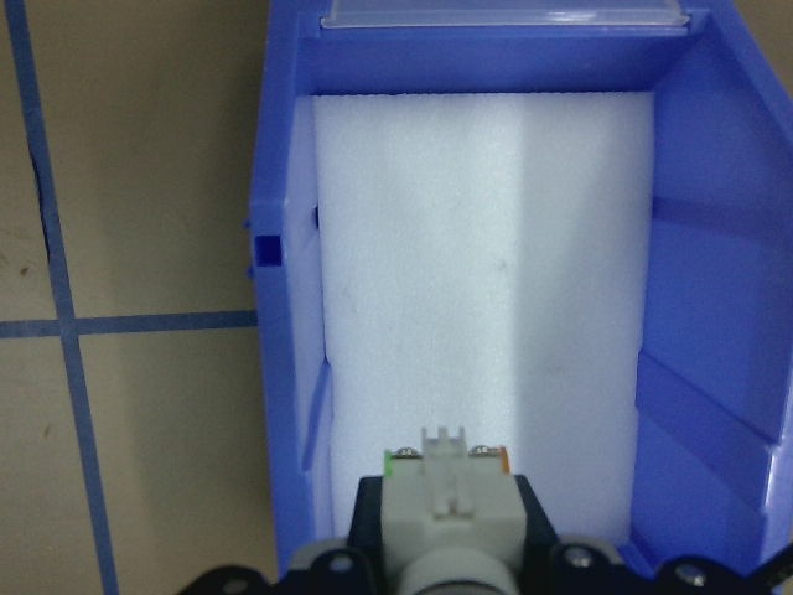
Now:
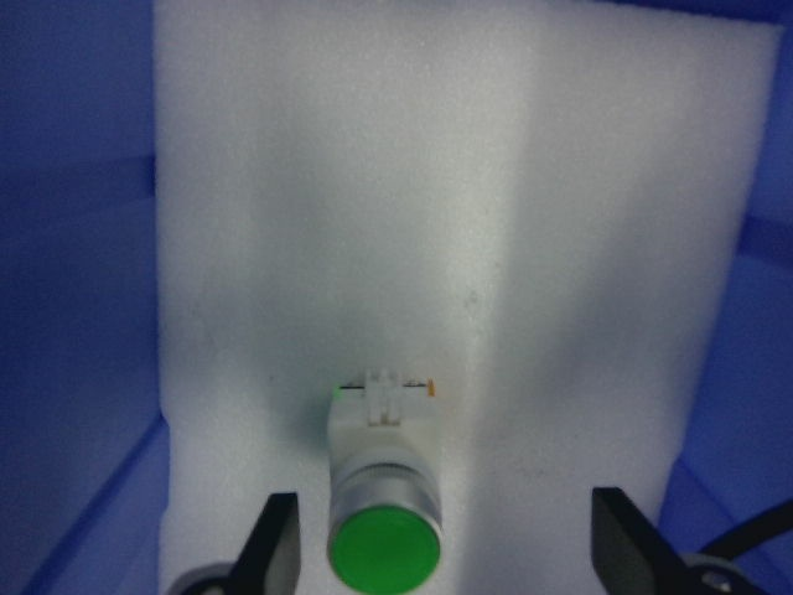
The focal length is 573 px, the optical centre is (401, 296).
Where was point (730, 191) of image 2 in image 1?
[640, 189]
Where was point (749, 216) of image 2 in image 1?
[652, 202]
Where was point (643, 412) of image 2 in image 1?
[611, 326]
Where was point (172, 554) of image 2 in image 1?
[335, 449]
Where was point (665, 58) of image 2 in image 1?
[592, 122]
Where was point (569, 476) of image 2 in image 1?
[572, 372]
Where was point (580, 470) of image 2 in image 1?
[578, 367]
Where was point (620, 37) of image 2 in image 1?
[565, 114]
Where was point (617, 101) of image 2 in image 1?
[568, 148]
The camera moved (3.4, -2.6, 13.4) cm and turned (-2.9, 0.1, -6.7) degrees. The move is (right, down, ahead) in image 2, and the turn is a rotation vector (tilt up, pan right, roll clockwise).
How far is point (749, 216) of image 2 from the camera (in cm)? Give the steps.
Match in image 1: (652, 202)
Lens distortion: small
Without the rotation = (652, 202) rotated by (2.9, -0.1, 6.7) degrees = (664, 202)
Disparity in x = 664 − 749 = -85 px
Pixels from centre = 664 − 401 = 263 px
Depth = (focal length × move right − pixels from centre × move ahead) ÷ disparity = (573 × 3.4 − 263 × 13.4) ÷ (-85) = (1948.2 − 3524.2) ÷ (-85) = -1576 ÷ (-85) = 18.5 cm
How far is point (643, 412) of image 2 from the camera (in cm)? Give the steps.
Match in image 1: (611, 326)
Lens distortion: small
Without the rotation = (611, 326) rotated by (2.9, -0.1, 6.7) degrees = (606, 321)
Disparity in y = 321 − 412 = -91 px
Pixels from centre = 321 − 296 = 25 px
Depth = (focal length × move down − pixels from centre × move ahead) ÷ disparity = (573 × (-2.6) − 25 × 13.4) ÷ (-91) = (-1489.8 − 335) ÷ (-91) = -1824.8 ÷ (-91) = 20.1 cm
